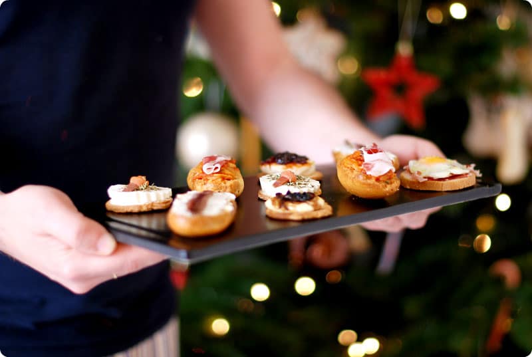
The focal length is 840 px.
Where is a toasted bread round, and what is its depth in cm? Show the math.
Pixel: (437, 183)
Opposite edges: (401, 182), (476, 182)
Size in the image = 476 - 401 = 75 px
Actual size ≈ 6.2 cm
Depth = focal length · actual size / size in the image = 840 · 6.2 / 75 = 69.4 cm
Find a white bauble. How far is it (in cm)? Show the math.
Pixel: (206, 138)
Opposite edges: (175, 149), (237, 127)
Size in the image = √((237 - 175)² + (149 - 127)²) = 66 px
Actual size ≈ 8.0 cm
Depth = focal length · actual size / size in the image = 840 · 8.0 / 66 = 101.8 cm
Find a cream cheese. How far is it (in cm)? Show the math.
Pixel: (137, 195)
Opposite edges: (108, 195), (171, 195)
Size in the image = 171 - 108 = 63 px
Actual size ≈ 4.6 cm
Depth = focal length · actual size / size in the image = 840 · 4.6 / 63 = 61.3 cm
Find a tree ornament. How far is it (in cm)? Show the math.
Pixel: (398, 81)
Opposite edges: (398, 43), (410, 126)
Size in the image = √((410 - 398)² + (126 - 43)²) = 84 px
Actual size ≈ 9.9 cm
Depth = focal length · actual size / size in the image = 840 · 9.9 / 84 = 99.0 cm
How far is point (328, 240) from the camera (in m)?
1.171
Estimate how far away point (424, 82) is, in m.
0.976
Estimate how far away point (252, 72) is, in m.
0.849
